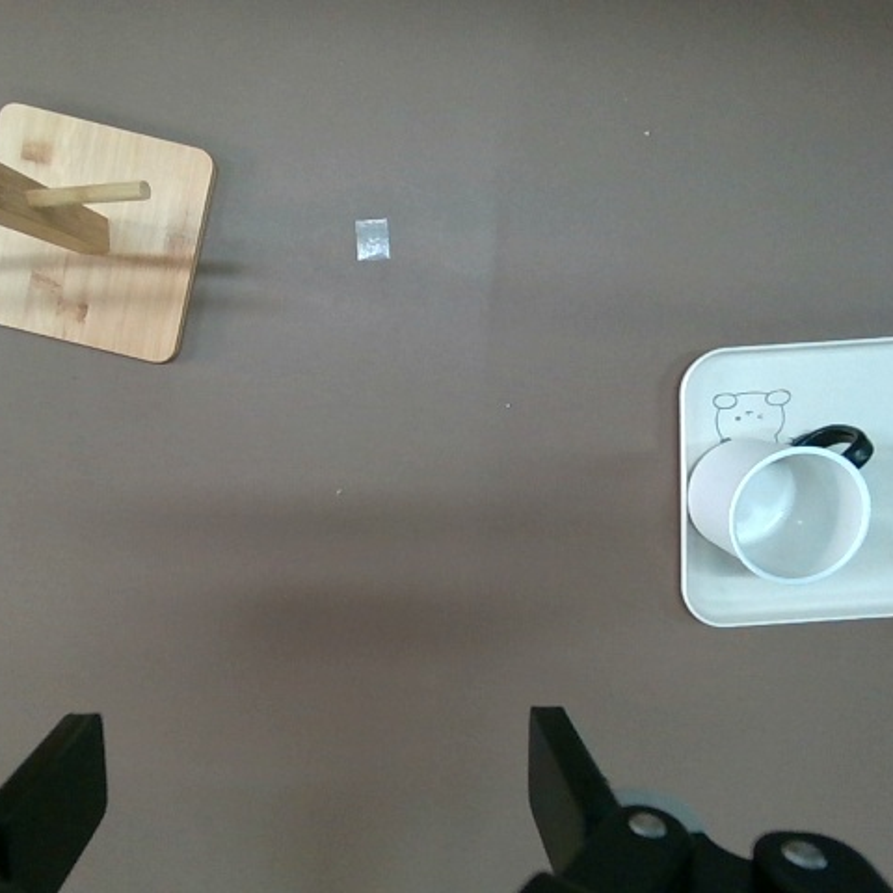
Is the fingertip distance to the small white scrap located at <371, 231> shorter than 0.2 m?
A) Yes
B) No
B) No
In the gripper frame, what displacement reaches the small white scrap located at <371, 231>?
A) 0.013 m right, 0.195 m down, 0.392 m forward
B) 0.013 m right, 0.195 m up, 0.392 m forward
B) 0.013 m right, 0.195 m up, 0.392 m forward
